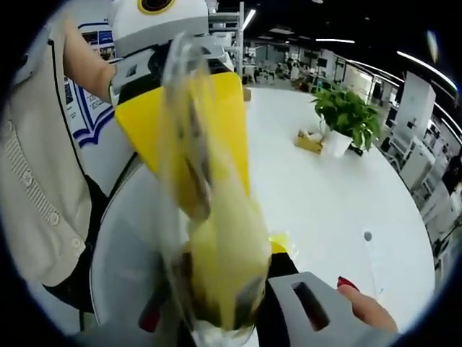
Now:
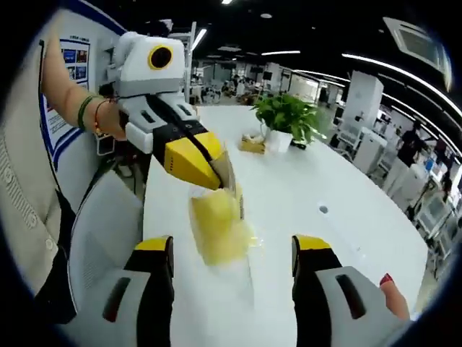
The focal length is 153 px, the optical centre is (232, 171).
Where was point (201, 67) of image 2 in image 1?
[253, 47]
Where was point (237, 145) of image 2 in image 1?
[293, 140]
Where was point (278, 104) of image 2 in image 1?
[341, 102]
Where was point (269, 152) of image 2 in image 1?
[326, 154]
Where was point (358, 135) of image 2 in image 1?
[409, 144]
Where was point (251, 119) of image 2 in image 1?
[309, 112]
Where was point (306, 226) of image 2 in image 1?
[346, 254]
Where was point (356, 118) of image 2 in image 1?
[409, 125]
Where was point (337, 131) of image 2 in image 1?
[389, 134]
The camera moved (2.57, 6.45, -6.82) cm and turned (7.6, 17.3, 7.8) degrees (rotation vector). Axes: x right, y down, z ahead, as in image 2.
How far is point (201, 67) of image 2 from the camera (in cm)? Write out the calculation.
Same point in image 1: (253, 47)
Lens distortion: too large to triangulate
Depth ~ 474.0 cm
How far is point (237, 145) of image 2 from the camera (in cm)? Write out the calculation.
Same point in image 1: (293, 140)
Lens distortion: too large to triangulate
Depth ~ 85.8 cm
